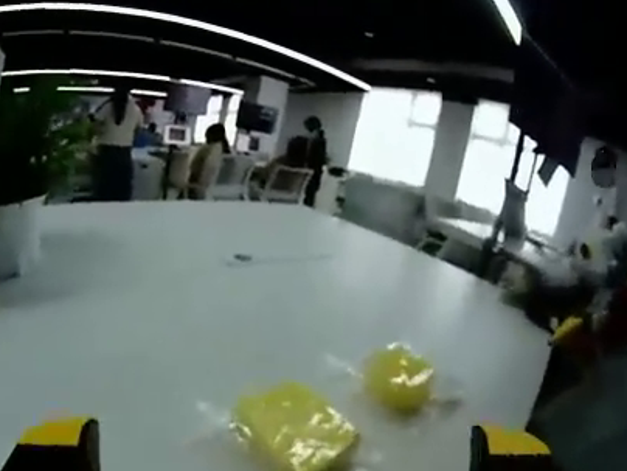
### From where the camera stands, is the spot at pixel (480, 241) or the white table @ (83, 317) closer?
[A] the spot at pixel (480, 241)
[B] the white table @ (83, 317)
B

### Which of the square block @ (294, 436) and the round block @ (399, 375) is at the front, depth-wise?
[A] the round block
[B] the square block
B

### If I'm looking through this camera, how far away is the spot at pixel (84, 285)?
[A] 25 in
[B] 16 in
B

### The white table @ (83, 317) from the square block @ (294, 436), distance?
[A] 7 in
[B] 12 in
B

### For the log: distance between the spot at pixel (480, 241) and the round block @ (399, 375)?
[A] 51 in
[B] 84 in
B

